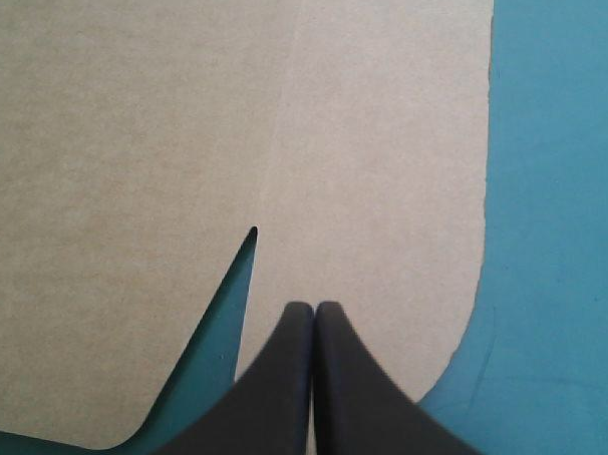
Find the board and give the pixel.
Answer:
[139,140]

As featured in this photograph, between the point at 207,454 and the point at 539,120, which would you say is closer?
the point at 207,454

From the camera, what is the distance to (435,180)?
0.694 feet

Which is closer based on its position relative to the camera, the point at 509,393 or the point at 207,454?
the point at 207,454

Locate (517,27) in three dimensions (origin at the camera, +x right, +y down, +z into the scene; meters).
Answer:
(0.105, -0.099, 0.241)

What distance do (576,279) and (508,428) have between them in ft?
0.214

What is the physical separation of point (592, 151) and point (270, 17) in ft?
0.533

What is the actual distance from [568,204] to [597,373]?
6.8 centimetres

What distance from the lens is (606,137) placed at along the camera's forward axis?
0.220m

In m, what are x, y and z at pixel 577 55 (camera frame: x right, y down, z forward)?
(0.130, -0.082, 0.234)

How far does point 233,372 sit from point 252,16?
6.61 inches

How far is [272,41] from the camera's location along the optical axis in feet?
0.782

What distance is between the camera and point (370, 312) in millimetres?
193

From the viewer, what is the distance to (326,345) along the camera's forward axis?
97mm

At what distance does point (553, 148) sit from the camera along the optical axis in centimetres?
22.0

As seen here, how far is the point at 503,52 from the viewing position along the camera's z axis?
237 mm

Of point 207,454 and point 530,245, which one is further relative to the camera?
point 530,245

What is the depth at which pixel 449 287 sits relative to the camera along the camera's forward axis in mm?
196
